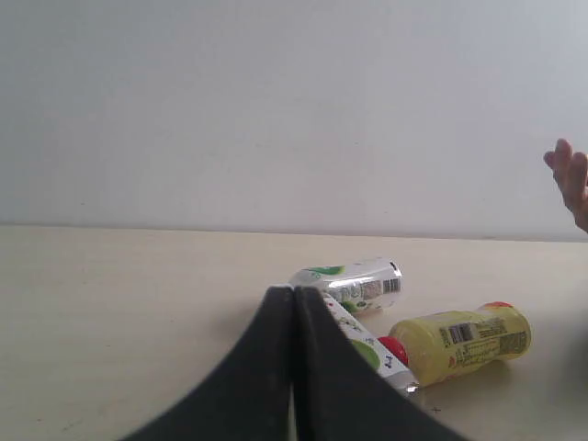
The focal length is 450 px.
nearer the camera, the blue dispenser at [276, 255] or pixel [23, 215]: Not in the image
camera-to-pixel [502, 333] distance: 48.4 cm
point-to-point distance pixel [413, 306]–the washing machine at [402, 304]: Can't see any washing machine
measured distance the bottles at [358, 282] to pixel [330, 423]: 47.8 cm
